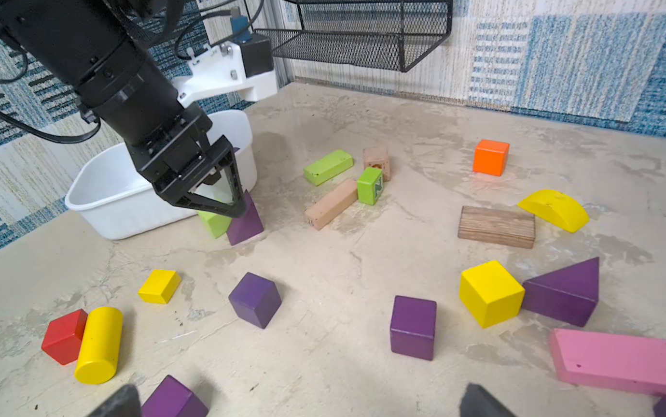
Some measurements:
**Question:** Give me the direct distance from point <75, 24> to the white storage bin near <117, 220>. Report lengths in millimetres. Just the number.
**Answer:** 247

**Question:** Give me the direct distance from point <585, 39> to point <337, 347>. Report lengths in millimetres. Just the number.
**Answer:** 452

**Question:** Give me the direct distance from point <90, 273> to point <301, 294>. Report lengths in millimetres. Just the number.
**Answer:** 274

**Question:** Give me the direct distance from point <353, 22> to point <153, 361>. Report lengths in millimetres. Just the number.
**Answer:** 599

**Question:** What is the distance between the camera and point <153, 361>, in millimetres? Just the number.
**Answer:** 267

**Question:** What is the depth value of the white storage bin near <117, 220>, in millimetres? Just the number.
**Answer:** 376

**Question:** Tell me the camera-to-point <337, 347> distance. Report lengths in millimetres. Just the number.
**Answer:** 258

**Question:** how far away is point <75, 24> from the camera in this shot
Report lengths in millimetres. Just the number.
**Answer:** 189

